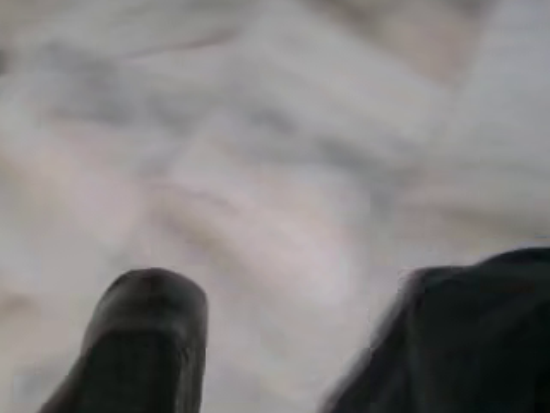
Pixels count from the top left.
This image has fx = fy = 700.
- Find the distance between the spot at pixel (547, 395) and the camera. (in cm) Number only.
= 7.0
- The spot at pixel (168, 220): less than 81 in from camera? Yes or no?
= Yes.
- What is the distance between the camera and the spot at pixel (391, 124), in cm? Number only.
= 92.8
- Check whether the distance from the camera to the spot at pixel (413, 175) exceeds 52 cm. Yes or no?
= Yes.
